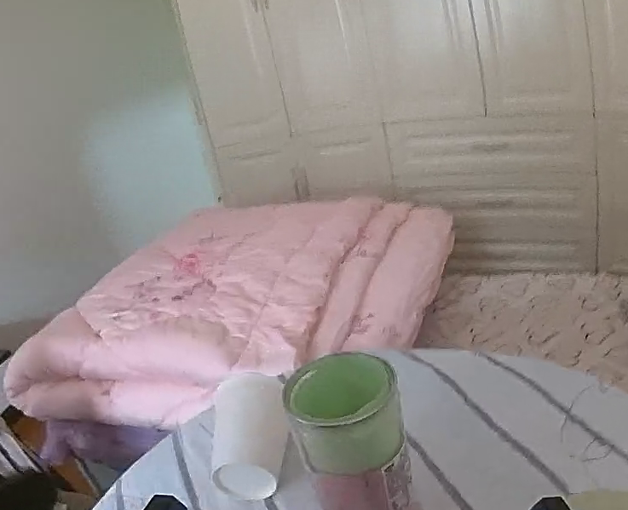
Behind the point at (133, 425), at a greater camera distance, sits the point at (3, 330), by 4 ft.
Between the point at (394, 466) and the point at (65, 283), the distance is 9 ft.
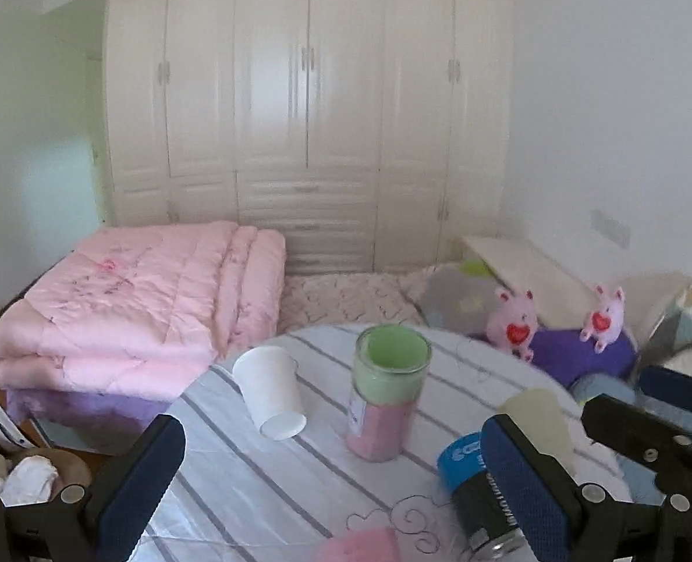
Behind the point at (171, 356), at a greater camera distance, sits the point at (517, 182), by 3 ft.
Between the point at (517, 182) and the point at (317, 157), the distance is 4 ft.
